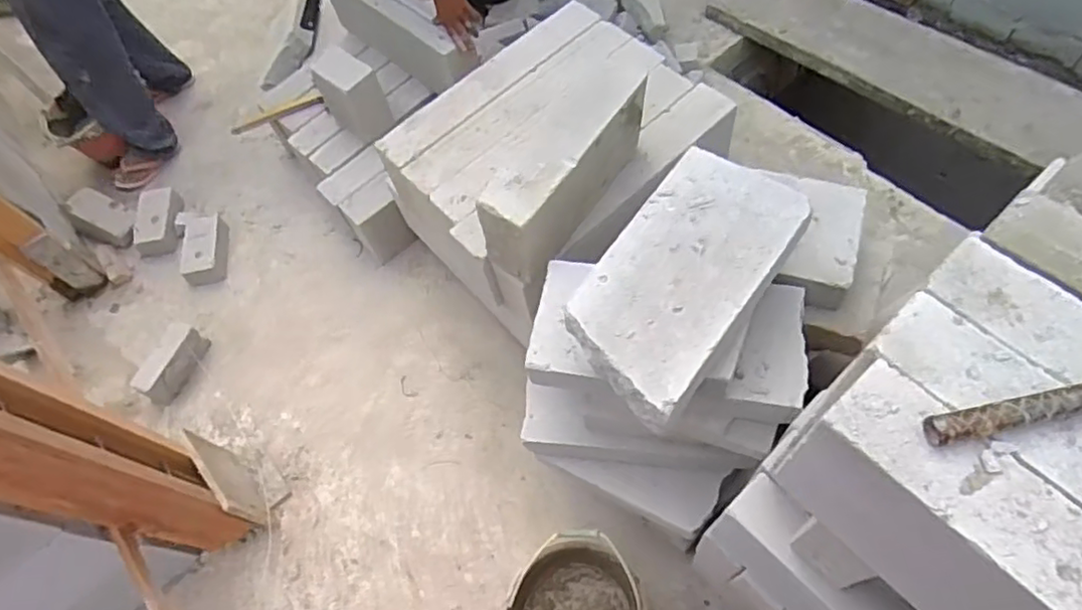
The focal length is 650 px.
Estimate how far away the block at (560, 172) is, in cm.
115.5
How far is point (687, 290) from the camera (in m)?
0.844
